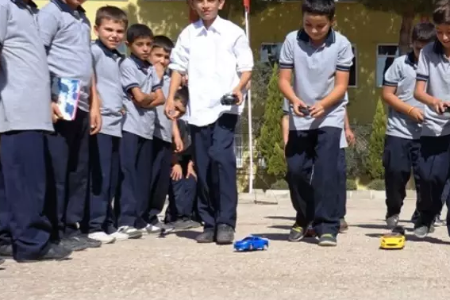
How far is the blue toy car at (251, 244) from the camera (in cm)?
689.5
